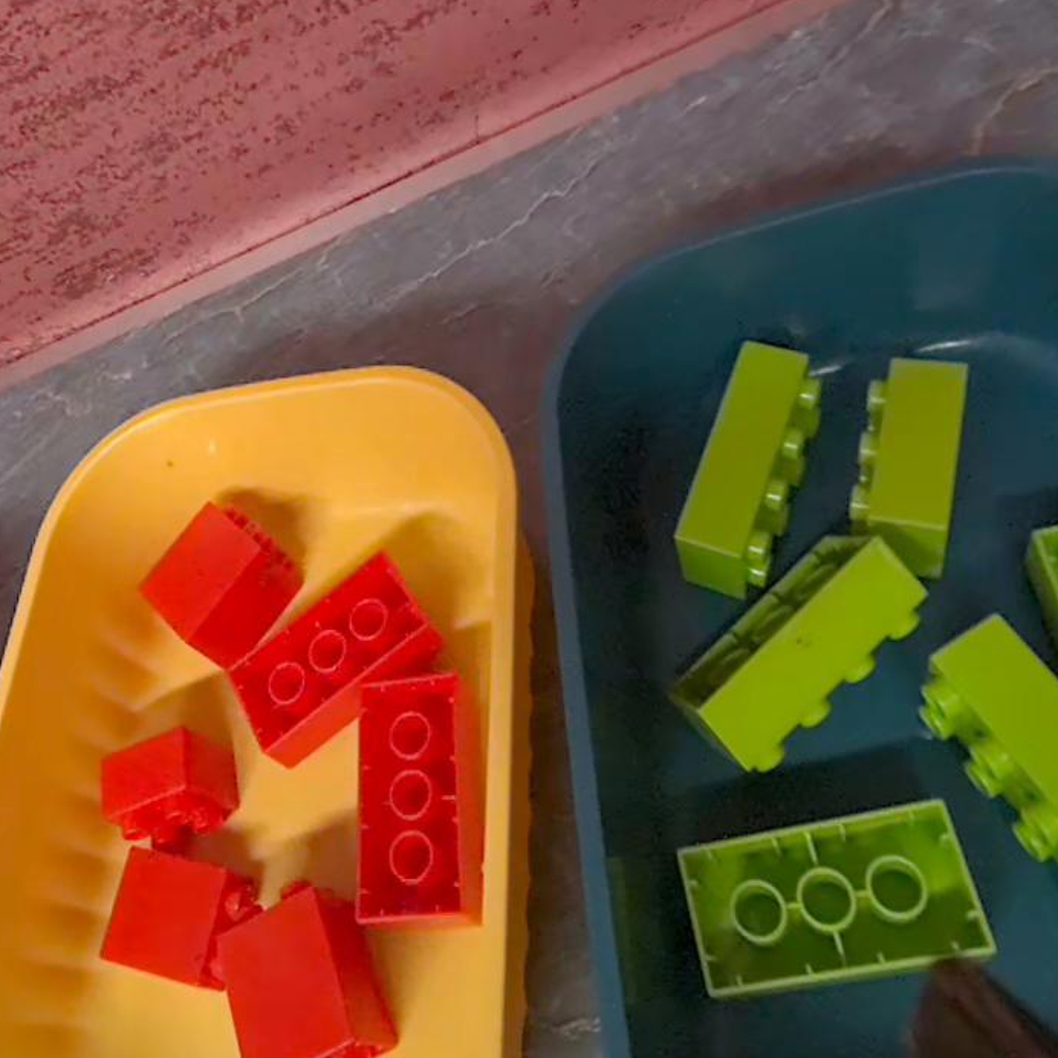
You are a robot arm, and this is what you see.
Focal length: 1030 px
Suppose a toy car drives from the lime green brick at (766, 416) straight to the photo's left side. Does it have to cross the middle of the photo? yes
With y measured upward from the image's bottom edge, which of the lime green brick at (766, 416) or the lime oblong brick at (838, 607) comes first when sorting by y descending? the lime green brick
